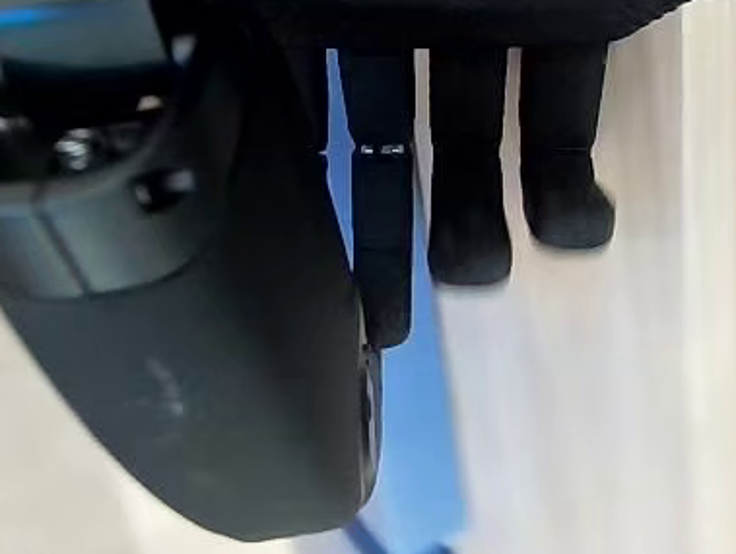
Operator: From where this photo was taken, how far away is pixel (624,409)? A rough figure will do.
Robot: Roughly 16 cm from the viewpoint.
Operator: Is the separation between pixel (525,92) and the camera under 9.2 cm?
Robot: no
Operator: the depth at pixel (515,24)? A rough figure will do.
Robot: It's roughly 9 cm from the lens.
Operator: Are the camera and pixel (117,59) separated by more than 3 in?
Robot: no
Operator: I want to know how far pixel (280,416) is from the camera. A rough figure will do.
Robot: Looks like 7 cm.
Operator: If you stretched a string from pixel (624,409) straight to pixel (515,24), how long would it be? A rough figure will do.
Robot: Just about 12 cm.
